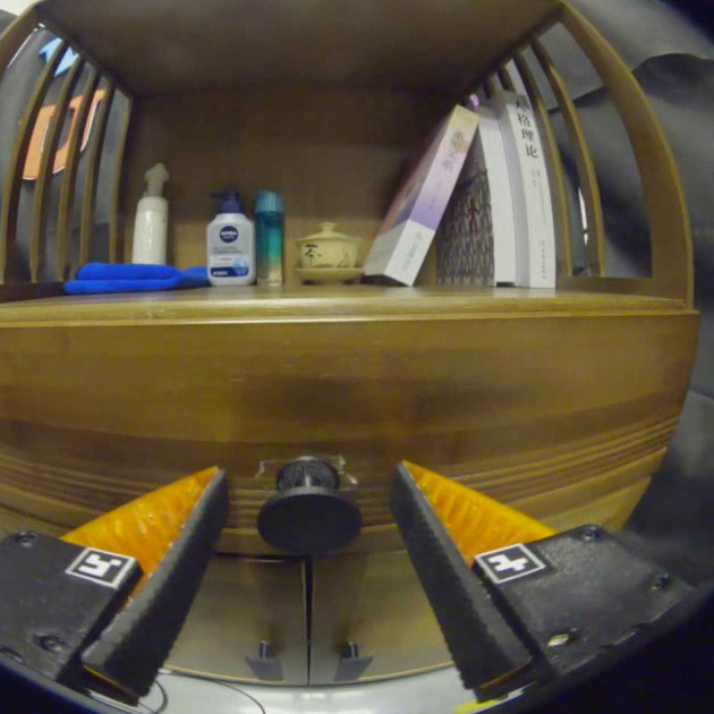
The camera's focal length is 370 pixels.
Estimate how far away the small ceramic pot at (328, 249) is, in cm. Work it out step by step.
True span ~ 9.0 cm
Edges: (297, 244), (359, 244)
Span in the image = 359 - 297 = 62 px
Depth = focal length * true span / span in the image = 370 * 9.0 / 62 = 53.7 cm
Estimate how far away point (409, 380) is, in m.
0.16
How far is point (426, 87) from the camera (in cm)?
46.3
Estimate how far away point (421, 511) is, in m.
0.11
